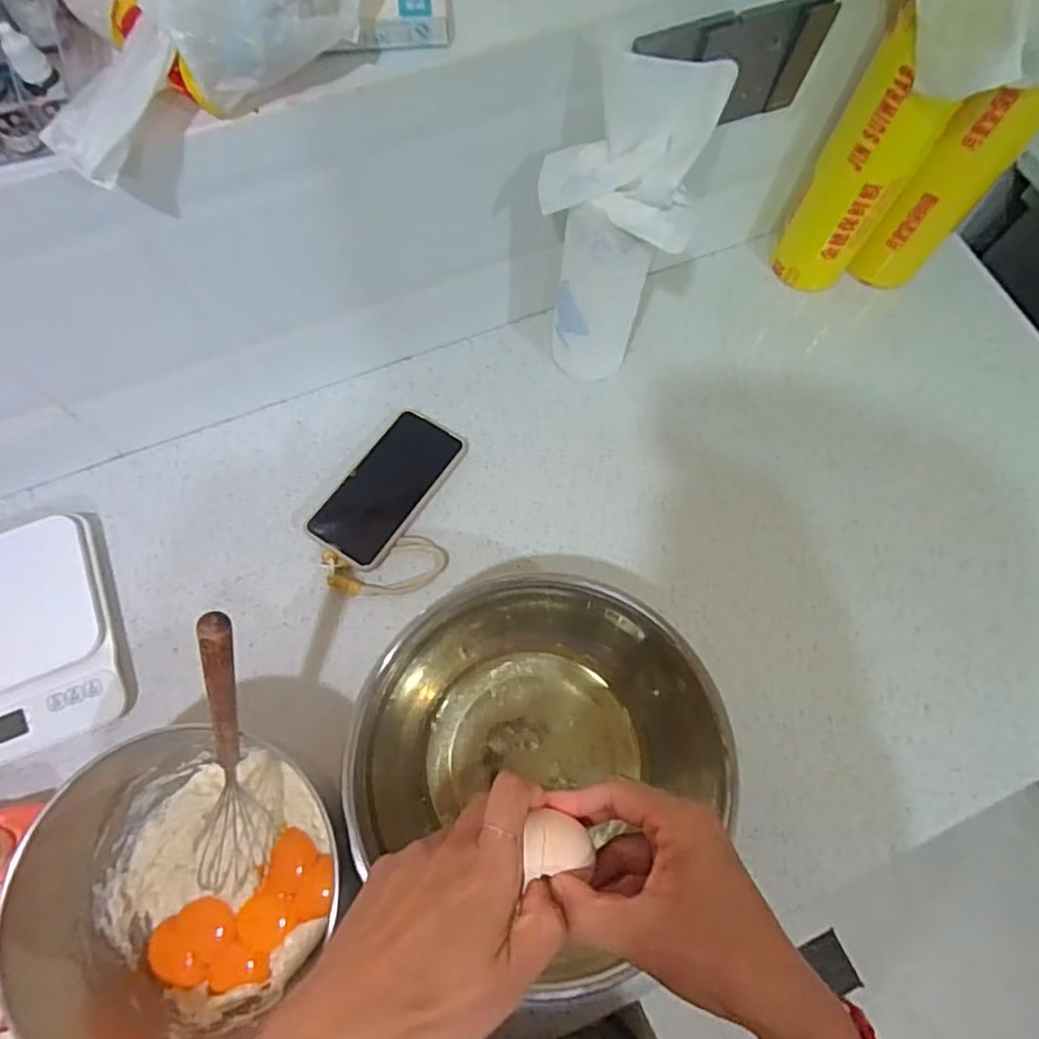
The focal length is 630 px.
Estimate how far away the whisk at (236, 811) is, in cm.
42.6
